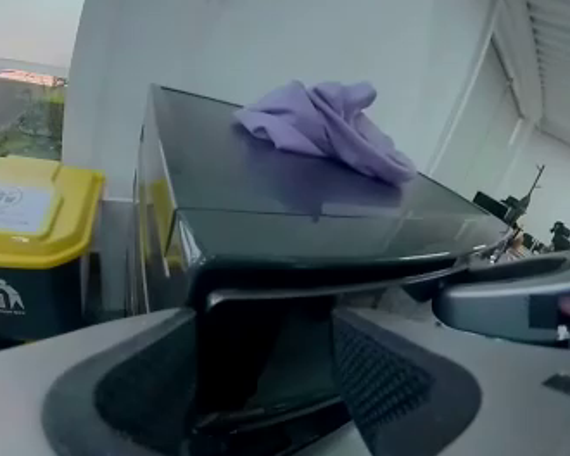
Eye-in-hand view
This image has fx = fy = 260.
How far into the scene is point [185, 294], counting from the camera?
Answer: 3.7 in, roughly.
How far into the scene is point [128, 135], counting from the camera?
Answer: 27.4 in, roughly.
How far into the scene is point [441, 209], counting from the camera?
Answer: 9.5 in, roughly.
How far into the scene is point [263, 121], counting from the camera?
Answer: 10.8 in, roughly.
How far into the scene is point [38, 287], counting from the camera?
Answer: 15.2 in, roughly.
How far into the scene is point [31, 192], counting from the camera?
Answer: 16.2 in, roughly.
